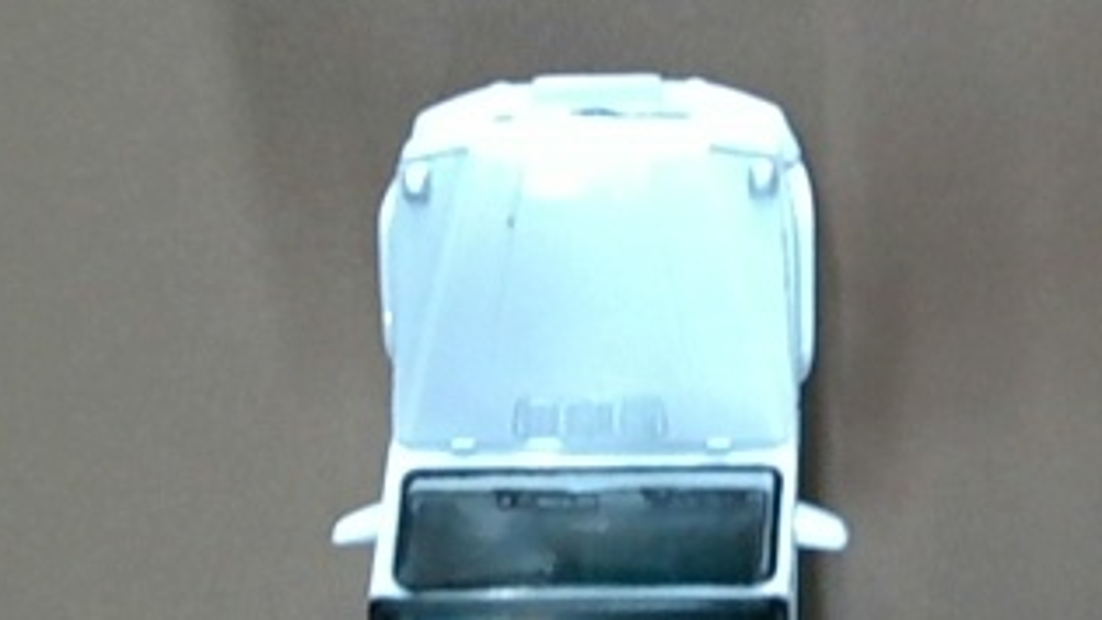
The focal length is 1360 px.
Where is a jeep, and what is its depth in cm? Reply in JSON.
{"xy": [589, 341], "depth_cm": 14.9}
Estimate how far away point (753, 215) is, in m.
0.150
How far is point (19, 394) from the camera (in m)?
0.184
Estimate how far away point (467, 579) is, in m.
0.140
